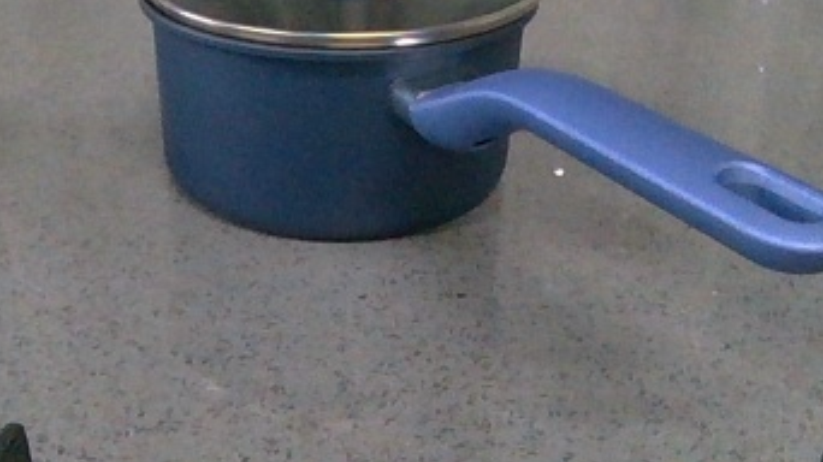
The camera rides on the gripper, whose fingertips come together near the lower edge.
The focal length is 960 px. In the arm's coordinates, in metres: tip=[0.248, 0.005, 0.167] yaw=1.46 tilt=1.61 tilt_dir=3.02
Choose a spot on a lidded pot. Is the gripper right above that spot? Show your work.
Lidded pot: at (342, 107)
Spot straight below the gripper: below the picture
Error right in the picture: about -0.003 m
Error up in the picture: about 0.262 m
Picture right, in the arm's axes = (cos(yaw), sin(yaw)) = (cos(1.46), sin(1.46)) = (0.111, 0.994)
Picture up, in the arm's axes = (-sin(yaw), cos(yaw)) = (-0.994, 0.111)
Move = error right * picture right + error up * picture up = -0.003 * (0.111, 0.994) + 0.262 * (-0.994, 0.111) = (-0.261, 0.026) m
Target = tip + move = (0.248, 0.005) + (-0.261, 0.026) = (-0.013, 0.031) m
Length of the move = sqrt((-0.261)^2 + 0.026^2) = 0.262 m
Lined up (within 0.02 m)? 0.262 >= 0.02, so no
